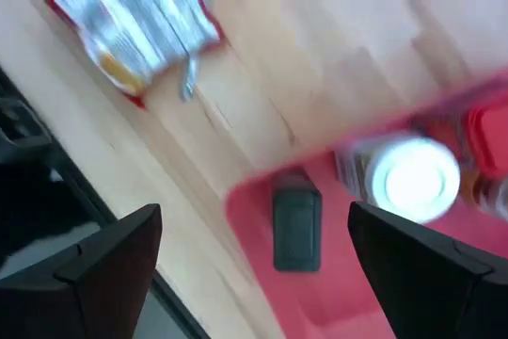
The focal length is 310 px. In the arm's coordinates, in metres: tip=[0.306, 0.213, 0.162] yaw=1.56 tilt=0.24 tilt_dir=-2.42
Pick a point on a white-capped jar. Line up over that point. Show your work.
White-capped jar: at (397, 168)
Where the gripper would land: (276, 154)
Gap right in the picture ~ 0.066 m
Gap up in the picture ~ 0.009 m (as if seen from straight overhead; perspective puts the point's pixel below the landing spot)
Picture right, in the arm's axes = (cos(yaw), sin(yaw)) = (cos(1.56), sin(1.56)) = (0.011, 1.000)
Picture up, in the arm's axes = (-sin(yaw), cos(yaw)) = (-1.000, 0.011)
Move = gap right * picture right + gap up * picture up = 0.066 * (0.011, 1.000) + 0.009 * (-1.000, 0.011) = (-0.008, 0.066) m
Target = tip + move = (0.306, 0.213) + (-0.008, 0.066) = (0.298, 0.279) m
Length of the move = sqrt((-0.008)**2 + 0.066**2) = 0.066 m
Lined up before the move (within 0.02 m)? 0.066 >= 0.02, so no
